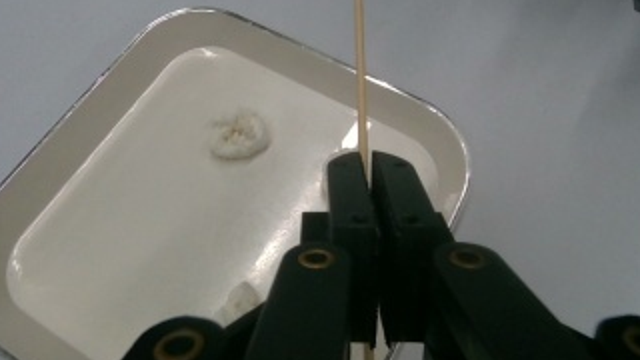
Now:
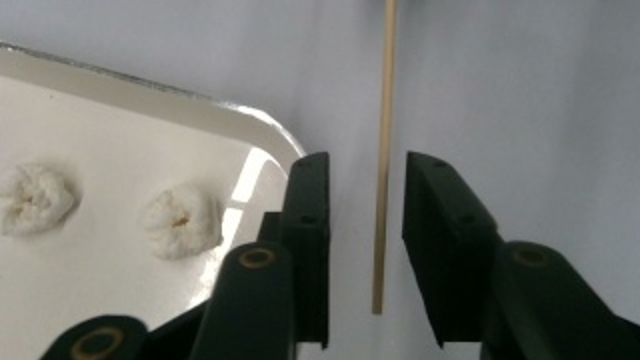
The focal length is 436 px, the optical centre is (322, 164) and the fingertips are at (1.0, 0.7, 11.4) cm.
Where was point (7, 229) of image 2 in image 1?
[217, 146]
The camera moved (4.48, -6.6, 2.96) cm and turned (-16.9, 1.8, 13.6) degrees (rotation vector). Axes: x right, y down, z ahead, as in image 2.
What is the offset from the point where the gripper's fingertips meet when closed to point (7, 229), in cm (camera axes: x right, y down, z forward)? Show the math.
Same point in image 1: (217, 146)
Lens distortion: small
Without the rotation = (217, 146) rotated by (16.9, -1.8, -13.6) degrees = (180, 41)
Disparity in y = 41 - 229 = -188 px
Pixels from centre = 41 - 164 = -123 px
Depth = (focal length * move down - pixels from centre * move ahead) / disparity = (436 * (-6.6) - (-123) * 2.96) / (-188) = (-2877.6 - (-364.08)) / (-188) = -2513.52 / (-188) = 13.4 cm
Right of the camera = (x - centre x) * depth / focal length = (7 - 322) * 13.4 / 436 = -9.7 cm
Down from the camera = (y - centre y) * depth / focal length = (229 - 164) * 13.4 / 436 = 2.0 cm
From the fingertips = (right, down, depth) - fingertips = (-9.7, 2.0, 13.4) - (1.0, 0.7, 11.4) = (-10.7, 1.3, 2.0) cm
Would the fingertips close on that exact spot? no
